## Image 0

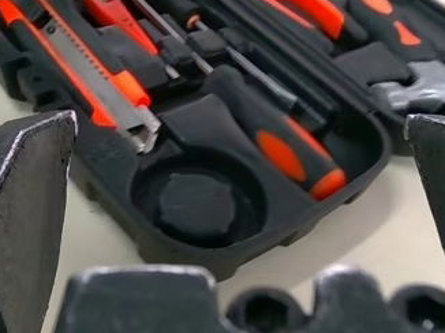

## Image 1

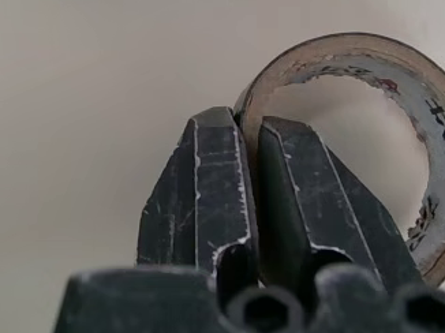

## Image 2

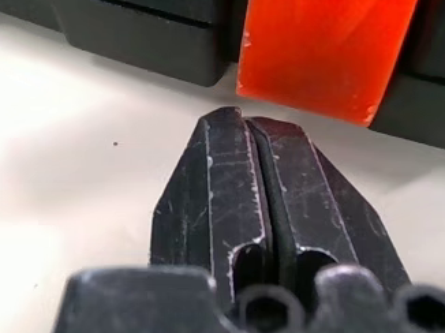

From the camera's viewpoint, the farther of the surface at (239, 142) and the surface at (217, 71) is the surface at (217, 71).
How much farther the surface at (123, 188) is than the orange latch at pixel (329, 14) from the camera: 1.0 inches.
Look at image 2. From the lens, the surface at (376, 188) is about 4.6 inches away.
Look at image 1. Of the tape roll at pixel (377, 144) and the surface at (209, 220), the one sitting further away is the tape roll at pixel (377, 144).
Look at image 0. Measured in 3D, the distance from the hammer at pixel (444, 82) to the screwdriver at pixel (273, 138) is 5.2 inches.
